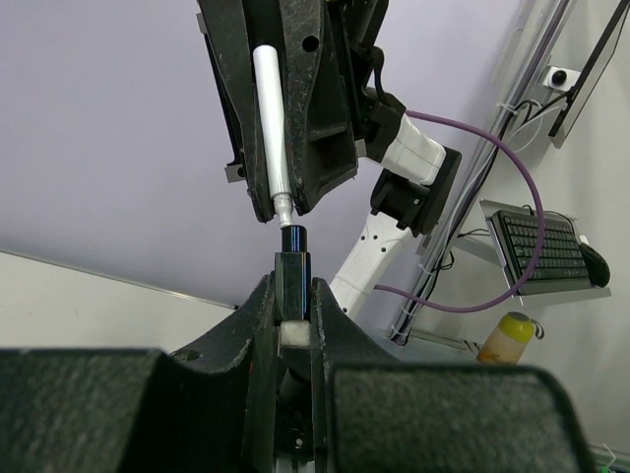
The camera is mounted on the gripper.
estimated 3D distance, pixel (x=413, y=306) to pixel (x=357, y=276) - 38.0cm.
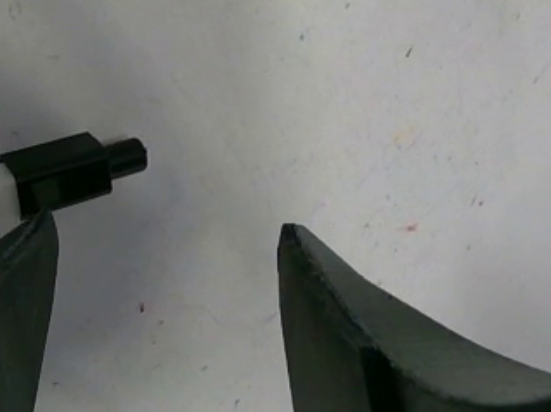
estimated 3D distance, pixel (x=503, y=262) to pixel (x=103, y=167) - 23.3cm.
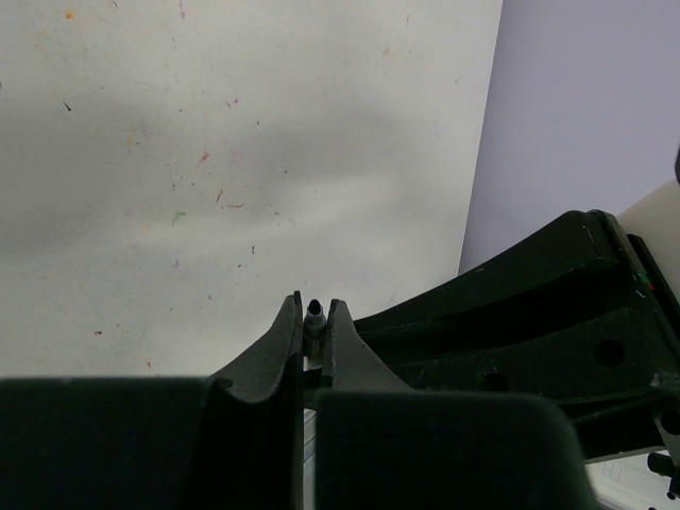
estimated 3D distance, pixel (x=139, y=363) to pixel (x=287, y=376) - 20.8cm.
